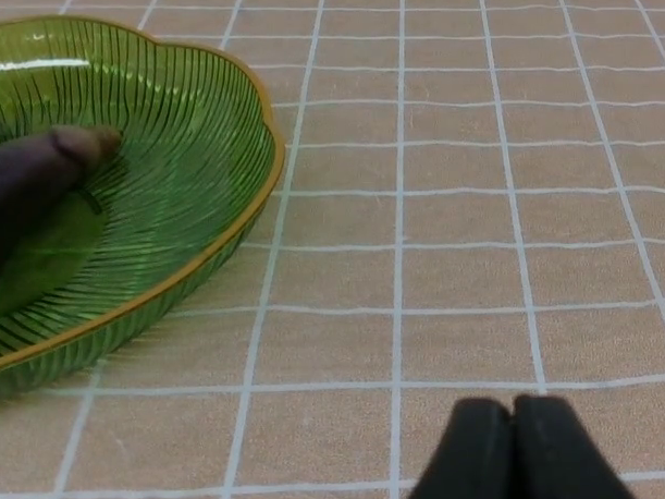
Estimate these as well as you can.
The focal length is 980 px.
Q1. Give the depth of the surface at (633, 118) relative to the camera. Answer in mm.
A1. 406

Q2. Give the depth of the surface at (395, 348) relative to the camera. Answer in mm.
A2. 305

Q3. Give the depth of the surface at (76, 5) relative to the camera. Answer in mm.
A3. 525

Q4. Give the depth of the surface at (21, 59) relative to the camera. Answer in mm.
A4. 427

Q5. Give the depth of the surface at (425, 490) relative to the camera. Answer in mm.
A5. 93

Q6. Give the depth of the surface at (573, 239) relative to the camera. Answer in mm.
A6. 343

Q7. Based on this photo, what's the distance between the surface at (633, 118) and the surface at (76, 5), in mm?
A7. 290

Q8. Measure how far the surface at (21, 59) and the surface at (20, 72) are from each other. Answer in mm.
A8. 6

